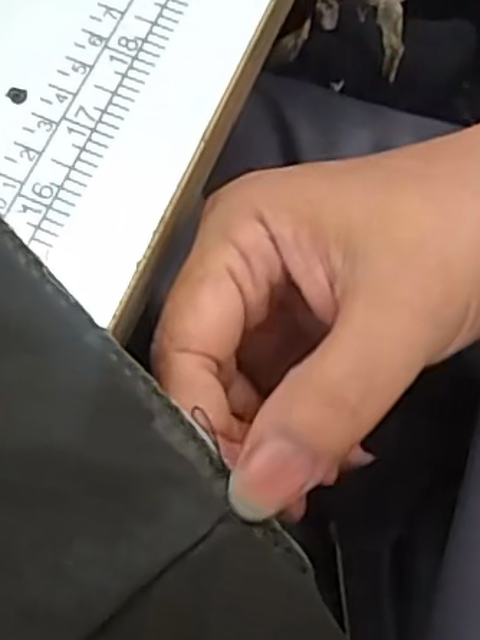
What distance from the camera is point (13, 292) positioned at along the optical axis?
184mm

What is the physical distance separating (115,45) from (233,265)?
2.86 inches

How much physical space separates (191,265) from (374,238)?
43 millimetres

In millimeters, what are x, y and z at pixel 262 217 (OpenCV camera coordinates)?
(5, -25, 200)

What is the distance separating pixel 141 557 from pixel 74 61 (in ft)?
0.434

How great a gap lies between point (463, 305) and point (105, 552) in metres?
0.098

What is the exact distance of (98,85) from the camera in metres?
0.214

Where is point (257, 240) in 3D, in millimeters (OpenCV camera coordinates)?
(4, -19, 199)

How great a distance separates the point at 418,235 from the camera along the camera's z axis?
192 mm

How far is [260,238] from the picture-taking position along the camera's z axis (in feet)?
0.653

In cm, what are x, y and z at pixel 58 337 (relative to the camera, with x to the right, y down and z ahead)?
(-4.2, 0.4, 18.2)

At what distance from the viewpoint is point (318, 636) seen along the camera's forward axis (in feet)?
0.588

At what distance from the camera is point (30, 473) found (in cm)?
16.9

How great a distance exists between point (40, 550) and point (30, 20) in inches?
5.60

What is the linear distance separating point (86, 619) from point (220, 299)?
0.080 meters

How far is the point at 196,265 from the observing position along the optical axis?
198 millimetres

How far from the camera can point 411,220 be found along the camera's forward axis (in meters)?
0.194

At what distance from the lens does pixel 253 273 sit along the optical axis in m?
0.200
